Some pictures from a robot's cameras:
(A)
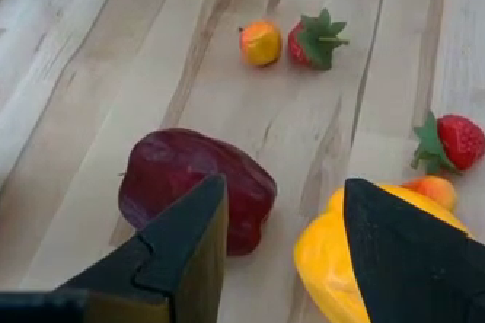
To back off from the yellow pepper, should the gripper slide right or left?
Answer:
Left.
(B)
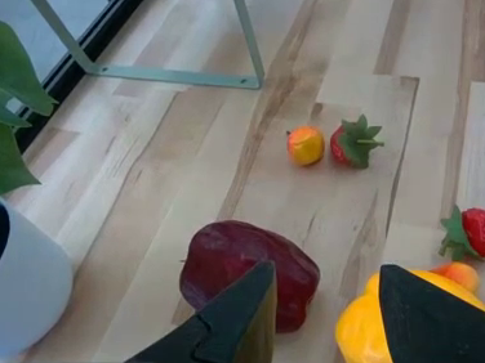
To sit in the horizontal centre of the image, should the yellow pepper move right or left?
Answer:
Left.
